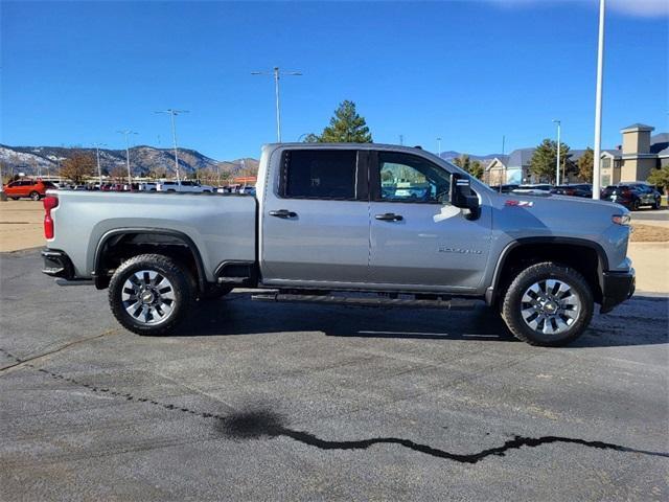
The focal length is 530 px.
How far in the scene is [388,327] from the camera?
20.6 feet

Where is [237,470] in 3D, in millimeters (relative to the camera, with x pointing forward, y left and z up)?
(3168, 573, -1298)

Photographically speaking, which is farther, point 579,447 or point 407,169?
point 407,169

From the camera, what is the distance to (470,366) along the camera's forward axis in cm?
501

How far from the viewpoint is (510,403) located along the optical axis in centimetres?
418

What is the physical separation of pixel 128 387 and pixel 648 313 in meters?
6.59

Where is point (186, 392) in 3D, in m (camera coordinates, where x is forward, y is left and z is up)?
(4.31, 1.19, -1.14)

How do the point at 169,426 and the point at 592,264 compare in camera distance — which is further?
the point at 592,264

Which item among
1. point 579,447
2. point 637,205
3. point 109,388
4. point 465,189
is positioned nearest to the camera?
point 579,447

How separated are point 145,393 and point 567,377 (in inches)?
142

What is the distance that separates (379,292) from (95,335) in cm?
320

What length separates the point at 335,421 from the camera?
380 centimetres

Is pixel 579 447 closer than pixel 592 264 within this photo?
Yes

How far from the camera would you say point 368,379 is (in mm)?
4637

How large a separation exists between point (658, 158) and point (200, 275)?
74.6 m

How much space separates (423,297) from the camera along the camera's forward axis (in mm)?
5668

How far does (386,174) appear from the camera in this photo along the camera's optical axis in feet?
18.5

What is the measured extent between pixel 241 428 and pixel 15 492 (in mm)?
1357

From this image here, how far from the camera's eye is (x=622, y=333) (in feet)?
20.5

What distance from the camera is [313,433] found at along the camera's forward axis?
11.9 feet

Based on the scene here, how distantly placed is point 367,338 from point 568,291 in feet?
7.01

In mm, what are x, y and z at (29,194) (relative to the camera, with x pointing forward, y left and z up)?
(50500, 28798, 5384)

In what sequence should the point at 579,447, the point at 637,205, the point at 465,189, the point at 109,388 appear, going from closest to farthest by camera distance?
the point at 579,447 < the point at 109,388 < the point at 465,189 < the point at 637,205
